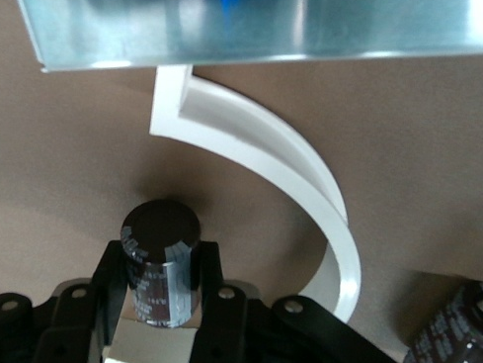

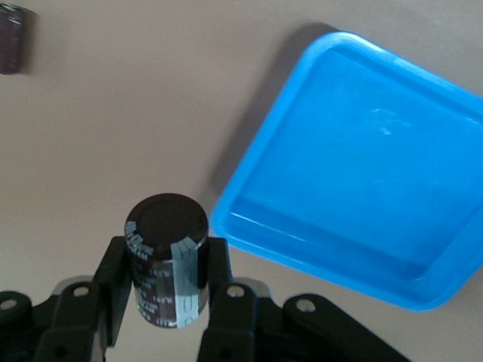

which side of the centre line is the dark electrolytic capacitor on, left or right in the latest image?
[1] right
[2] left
2
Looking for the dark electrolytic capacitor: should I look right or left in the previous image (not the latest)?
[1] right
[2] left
2
